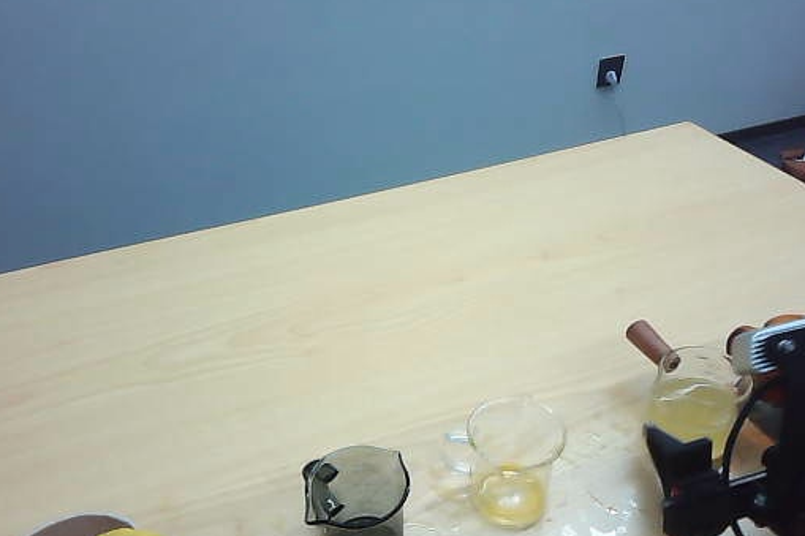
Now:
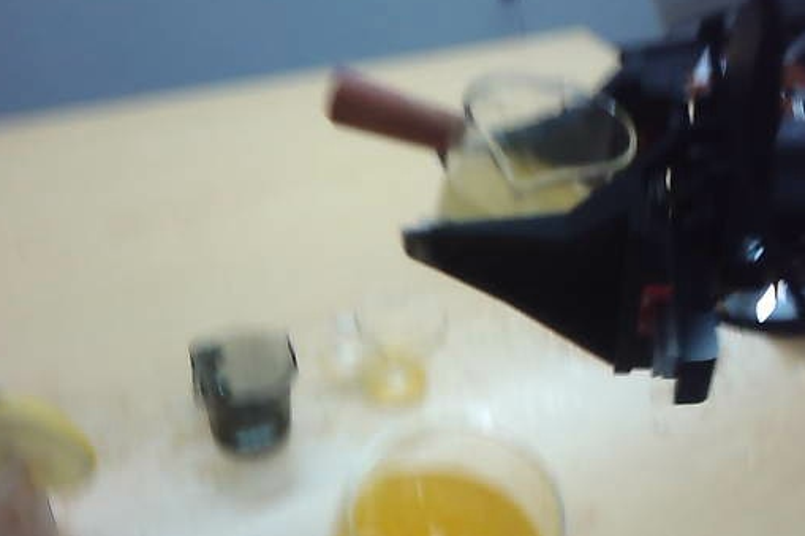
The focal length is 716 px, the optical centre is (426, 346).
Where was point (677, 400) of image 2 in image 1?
moved
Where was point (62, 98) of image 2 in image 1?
[192, 222]
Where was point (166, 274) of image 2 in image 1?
[282, 390]
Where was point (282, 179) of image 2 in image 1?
[393, 291]
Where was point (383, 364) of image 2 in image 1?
[498, 480]
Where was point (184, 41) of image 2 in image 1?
[301, 165]
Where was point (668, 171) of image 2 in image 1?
moved
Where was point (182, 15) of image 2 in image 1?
[300, 141]
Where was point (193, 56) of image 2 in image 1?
[309, 177]
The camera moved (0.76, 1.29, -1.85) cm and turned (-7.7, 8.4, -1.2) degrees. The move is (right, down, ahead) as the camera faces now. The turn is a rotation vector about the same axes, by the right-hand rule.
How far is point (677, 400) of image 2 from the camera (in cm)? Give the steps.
Same point in image 1: it moved, so can't triangulate
Depth by eye ≈ 20.2 cm
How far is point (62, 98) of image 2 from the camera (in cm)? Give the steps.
Same point in image 1: (192, 222)
Lens distortion: small
With the camera's turn undone = (192, 222) rotated by (7.7, -8.4, 1.2) degrees = (62, 102)
Parallax in y = 102 - 98 = 4 px, too small to triangulate
Depth by eye ≈ 164.1 cm
